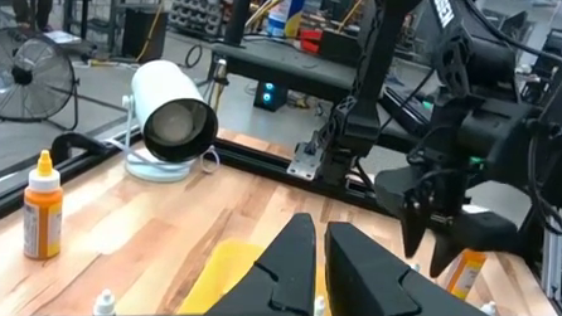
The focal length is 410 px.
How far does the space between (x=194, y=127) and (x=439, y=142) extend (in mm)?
393

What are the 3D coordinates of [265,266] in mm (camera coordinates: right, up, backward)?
(-3, -20, -74)

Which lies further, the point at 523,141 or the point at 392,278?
the point at 523,141

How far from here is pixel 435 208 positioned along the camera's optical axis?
1.434 ft

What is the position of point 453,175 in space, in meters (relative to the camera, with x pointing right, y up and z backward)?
(0.180, -0.019, -0.424)

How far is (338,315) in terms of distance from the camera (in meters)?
0.085

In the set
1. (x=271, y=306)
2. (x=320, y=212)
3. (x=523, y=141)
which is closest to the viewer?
(x=271, y=306)

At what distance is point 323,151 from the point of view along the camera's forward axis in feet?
2.441

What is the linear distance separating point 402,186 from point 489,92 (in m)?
0.134

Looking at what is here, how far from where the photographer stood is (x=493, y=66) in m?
0.416

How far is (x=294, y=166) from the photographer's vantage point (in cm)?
75.8

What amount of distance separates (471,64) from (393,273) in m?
0.407

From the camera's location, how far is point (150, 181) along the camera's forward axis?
26.28 inches

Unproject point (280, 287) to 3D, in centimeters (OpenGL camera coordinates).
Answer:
(0.0, -2.1, -6.5)

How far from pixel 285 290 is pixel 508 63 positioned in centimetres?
43.8

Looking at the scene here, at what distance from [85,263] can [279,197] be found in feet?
1.160

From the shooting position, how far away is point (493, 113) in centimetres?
40.3

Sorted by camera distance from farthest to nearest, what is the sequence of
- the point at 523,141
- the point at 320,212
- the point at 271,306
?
the point at 320,212, the point at 523,141, the point at 271,306

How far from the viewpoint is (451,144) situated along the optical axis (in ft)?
1.404

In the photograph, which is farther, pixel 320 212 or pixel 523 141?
pixel 320 212

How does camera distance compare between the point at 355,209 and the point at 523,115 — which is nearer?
the point at 523,115

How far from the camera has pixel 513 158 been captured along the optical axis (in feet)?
1.253

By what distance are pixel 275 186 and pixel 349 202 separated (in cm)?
14.2
